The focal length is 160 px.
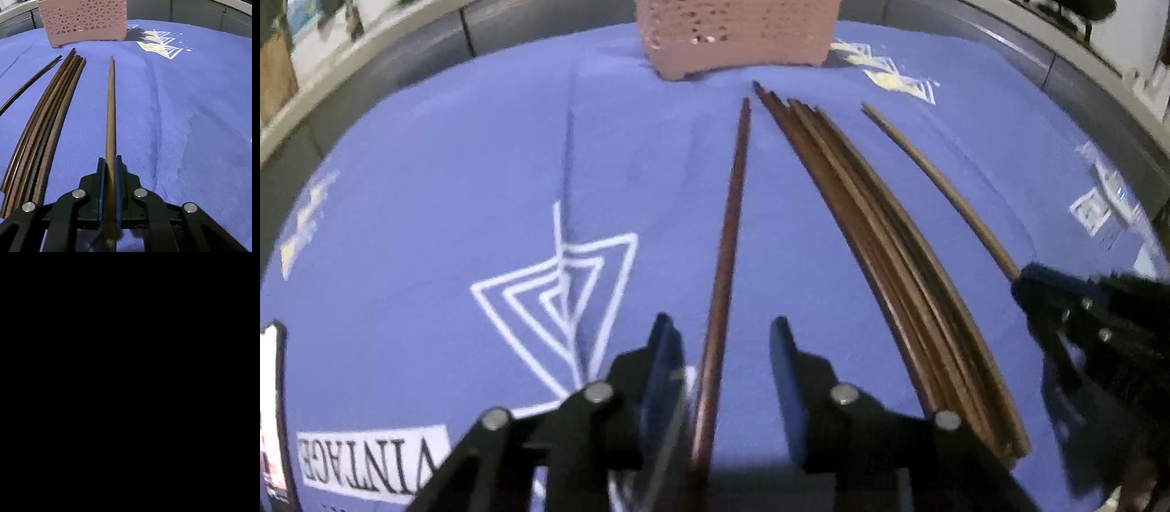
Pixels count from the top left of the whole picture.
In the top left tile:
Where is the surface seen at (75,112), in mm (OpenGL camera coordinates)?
(-54, 14, -164)

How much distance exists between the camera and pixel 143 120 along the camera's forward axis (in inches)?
6.07

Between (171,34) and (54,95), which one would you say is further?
(171,34)

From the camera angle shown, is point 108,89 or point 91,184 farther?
point 108,89

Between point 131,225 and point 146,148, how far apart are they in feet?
0.253

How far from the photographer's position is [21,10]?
0.481 metres

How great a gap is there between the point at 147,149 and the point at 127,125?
0.102 ft

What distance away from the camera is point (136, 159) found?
0.131 metres

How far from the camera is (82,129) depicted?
0.151 m

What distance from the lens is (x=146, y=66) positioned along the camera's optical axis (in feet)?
0.683

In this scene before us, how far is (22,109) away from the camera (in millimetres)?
171

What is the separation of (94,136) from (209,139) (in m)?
0.110

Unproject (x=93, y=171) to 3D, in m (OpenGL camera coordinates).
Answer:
(-0.026, -0.038, -0.126)

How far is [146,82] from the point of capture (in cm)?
18.8

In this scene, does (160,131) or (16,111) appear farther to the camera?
(16,111)

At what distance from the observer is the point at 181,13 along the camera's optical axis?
0.686 meters

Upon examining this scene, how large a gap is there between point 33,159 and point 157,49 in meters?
0.239

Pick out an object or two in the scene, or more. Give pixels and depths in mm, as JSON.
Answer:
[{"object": "pink utensil basket", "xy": [82, 15], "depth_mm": 226}, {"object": "pale chopstick", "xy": [110, 112], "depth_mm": 156}]
